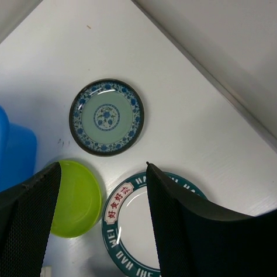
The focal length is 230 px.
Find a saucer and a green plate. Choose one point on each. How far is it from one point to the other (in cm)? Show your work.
Saucer: pixel (106, 117), depth ≈ 45.1 cm
Green plate: pixel (74, 199), depth ≈ 45.6 cm
Difference across the image ≈ 17.5 cm
Depth difference = 45.6 − 45.1 = 0.5 cm
Distance = √(difference across the image² + depth difference²) = √(17.5² + 0.5²) = 17.5 cm
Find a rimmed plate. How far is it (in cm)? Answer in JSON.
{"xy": [138, 224], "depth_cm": 41.9}
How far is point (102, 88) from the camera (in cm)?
45.1
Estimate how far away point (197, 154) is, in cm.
40.2
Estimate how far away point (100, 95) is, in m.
0.46
